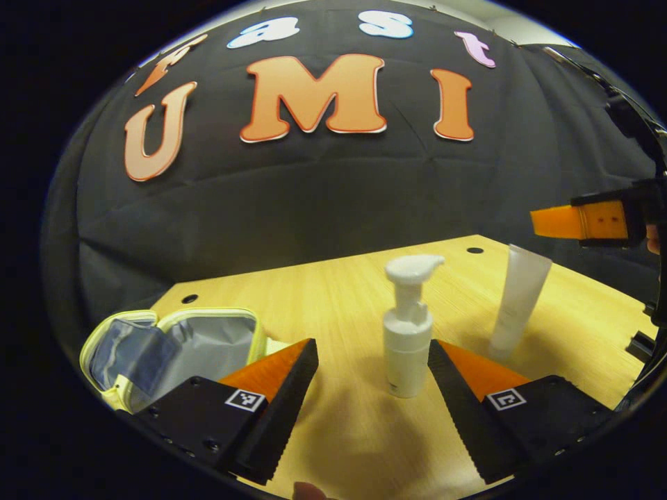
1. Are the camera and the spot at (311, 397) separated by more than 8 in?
no
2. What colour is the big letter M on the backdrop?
The big letter M is orange.
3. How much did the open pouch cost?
I can't tell what the pouch cost from this photo.
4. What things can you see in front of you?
I can see a pump bottle, a tube, an open pouch, a wooden table and large letters on a dark curtain.
